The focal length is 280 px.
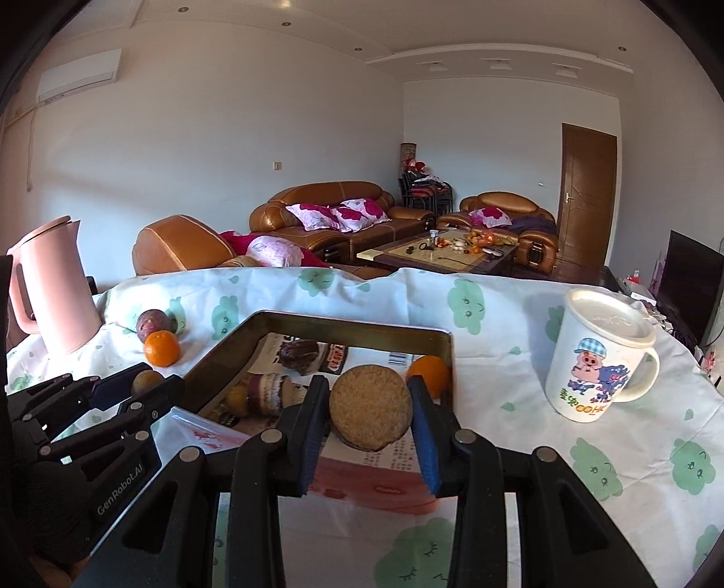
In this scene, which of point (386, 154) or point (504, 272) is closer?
point (504, 272)

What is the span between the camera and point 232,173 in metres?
2.191

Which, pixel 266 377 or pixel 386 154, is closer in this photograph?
pixel 266 377

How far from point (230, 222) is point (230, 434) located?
105.85 inches

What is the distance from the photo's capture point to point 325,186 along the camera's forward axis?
2.901m

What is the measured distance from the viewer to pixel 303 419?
83 millimetres

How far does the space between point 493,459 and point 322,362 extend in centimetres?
22.6

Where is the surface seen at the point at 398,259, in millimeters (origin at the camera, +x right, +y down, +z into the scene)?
(200, -310, 1637)

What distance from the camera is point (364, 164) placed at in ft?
11.593

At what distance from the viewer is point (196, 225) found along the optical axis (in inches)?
45.81

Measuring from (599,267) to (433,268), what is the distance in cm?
354.6

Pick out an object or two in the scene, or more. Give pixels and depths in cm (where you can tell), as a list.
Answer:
- round biscuit (370, 408): 9.9 cm
- kettle (50, 294)
- tablecloth (521, 443): 17.4 cm
- mug (597, 367): 15.5 cm
- tin box (446, 351)

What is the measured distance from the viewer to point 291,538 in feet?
0.396

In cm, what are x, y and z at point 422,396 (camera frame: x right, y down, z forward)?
(2.1, 3.1, 9.7)

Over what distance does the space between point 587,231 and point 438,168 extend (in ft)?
8.393

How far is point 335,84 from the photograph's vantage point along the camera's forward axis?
2.661 m

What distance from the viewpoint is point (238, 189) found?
229.7 cm

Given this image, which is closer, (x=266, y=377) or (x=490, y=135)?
(x=266, y=377)
